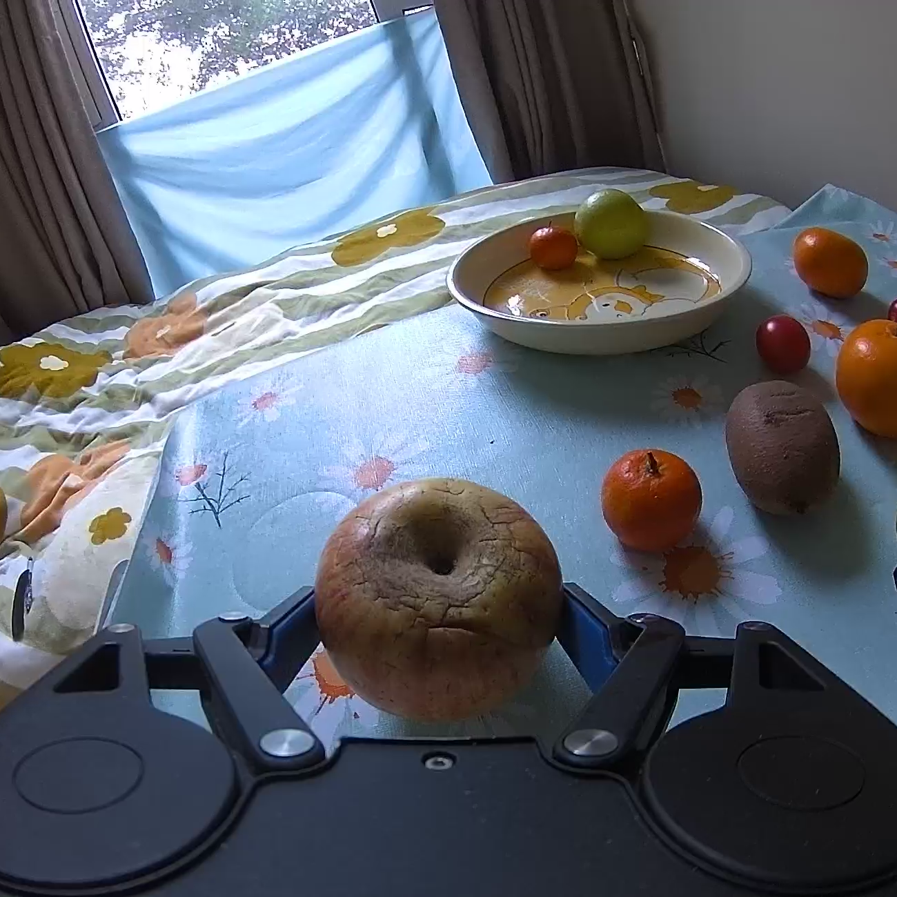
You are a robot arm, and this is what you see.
Which is larger in real life: the wrinkled brown apple or the red cherry tomato at x=782, y=341? -> the wrinkled brown apple
Would getting the cream plate at x=655, y=297 to the wrinkled brown apple involve moving it closer to the camera or farther from the camera? -> closer
Relative to where the red cherry tomato at x=782, y=341 is, is the wrinkled brown apple farther from the lens or closer to it? -> closer
To end up at the cream plate at x=655, y=297, should the wrinkled brown apple be nudged left or right? -> right
Across the image, toward the wrinkled brown apple, which way does the red cherry tomato at x=782, y=341 need to go? Left or right? -> left
Which direction on screen, down or up, brings the wrinkled brown apple to the cream plate at x=655, y=297? -> up
From the red cherry tomato at x=782, y=341, is the wrinkled brown apple down or up in the frame? -> down
